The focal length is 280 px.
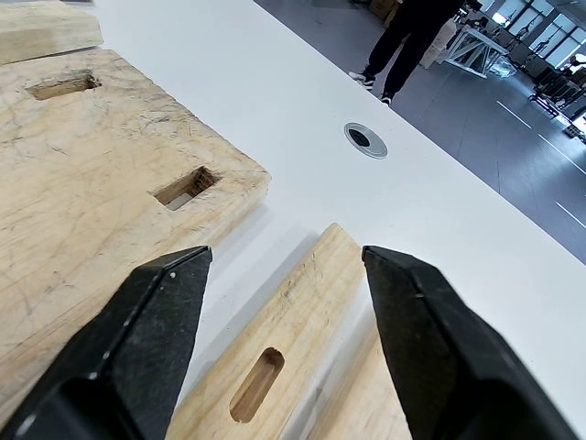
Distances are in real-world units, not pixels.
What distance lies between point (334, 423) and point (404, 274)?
0.081 m

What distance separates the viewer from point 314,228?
0.208m

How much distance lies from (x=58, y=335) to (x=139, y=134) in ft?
0.357

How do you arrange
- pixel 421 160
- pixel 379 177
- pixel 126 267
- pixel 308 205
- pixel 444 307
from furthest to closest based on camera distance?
1. pixel 421 160
2. pixel 379 177
3. pixel 308 205
4. pixel 126 267
5. pixel 444 307

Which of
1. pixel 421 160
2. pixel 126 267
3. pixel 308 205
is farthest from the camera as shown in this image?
pixel 421 160

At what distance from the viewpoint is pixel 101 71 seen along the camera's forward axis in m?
0.169

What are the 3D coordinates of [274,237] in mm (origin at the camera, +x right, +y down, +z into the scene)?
(-10, 0, 186)

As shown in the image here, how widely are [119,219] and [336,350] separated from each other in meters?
0.130

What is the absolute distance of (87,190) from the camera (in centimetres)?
12.3

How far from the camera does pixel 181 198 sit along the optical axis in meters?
0.159

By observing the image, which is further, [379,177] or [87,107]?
[379,177]

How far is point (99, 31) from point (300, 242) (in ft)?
0.715

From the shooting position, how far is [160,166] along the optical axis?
0.483ft

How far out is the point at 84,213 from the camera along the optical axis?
11.7cm

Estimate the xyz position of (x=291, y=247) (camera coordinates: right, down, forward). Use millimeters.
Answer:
(1, 7, 188)

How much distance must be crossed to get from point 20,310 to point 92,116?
0.106 metres

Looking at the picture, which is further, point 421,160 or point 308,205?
point 421,160

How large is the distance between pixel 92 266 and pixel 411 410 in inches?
4.58

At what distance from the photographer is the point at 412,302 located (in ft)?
0.220

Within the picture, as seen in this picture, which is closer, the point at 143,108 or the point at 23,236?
the point at 23,236

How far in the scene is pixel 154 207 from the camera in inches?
5.18

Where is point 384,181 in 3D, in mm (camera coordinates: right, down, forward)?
(98, -58, 289)

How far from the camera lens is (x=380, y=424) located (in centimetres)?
12.2
